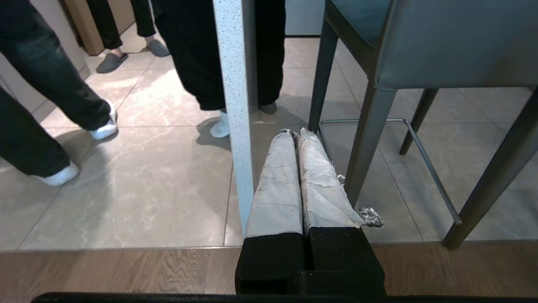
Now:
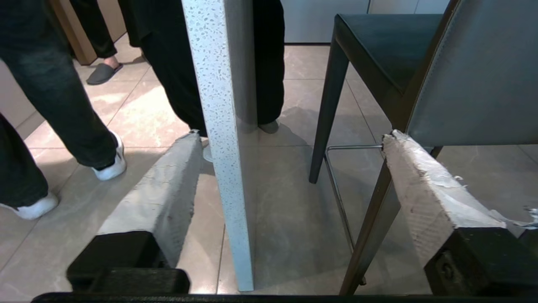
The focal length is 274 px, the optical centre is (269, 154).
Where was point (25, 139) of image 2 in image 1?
[42, 121]
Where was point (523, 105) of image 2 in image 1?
[457, 52]
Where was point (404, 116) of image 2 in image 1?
[374, 64]
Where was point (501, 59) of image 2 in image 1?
[436, 14]
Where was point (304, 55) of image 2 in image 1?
[300, 46]
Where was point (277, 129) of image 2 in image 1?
[275, 110]
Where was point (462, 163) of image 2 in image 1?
[444, 138]
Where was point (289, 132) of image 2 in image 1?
[287, 112]
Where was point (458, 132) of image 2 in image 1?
[413, 75]
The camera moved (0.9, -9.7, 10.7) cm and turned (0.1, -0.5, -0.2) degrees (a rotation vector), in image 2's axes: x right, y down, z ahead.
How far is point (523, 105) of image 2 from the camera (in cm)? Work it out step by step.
Same point in image 1: (457, 52)
Lens distortion: small
Corrected for the turn = (457, 52) rotated by (-0.1, 0.5, 0.2) degrees = (461, 53)
Shift in x = 461 - 523 = -62 px
Pixels from centre = 461 - 269 = 192 px
Depth = (focal length * move right - pixels from centre * move ahead) / shift = (274 * 0.9 - 192 * 10.7) / (-62) = (246.6 - 2054.4) / (-62) = -1807.8 / (-62) = 29.2 cm
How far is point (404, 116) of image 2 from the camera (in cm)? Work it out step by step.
Same point in image 1: (374, 64)
Lens distortion: small
Corrected for the turn = (374, 64) rotated by (-0.1, 0.5, 0.2) degrees = (377, 65)
Shift in y = 65 - 116 = -51 px
Pixels from centre = 65 - 154 = -89 px
Depth = (focal length * move down - pixels from centre * move ahead) / shift = (274 * (-9.7) - (-89) * 10.7) / (-51) = (-2657.8 - (-952.3)) / (-51) = -1705.5 / (-51) = 33.4 cm
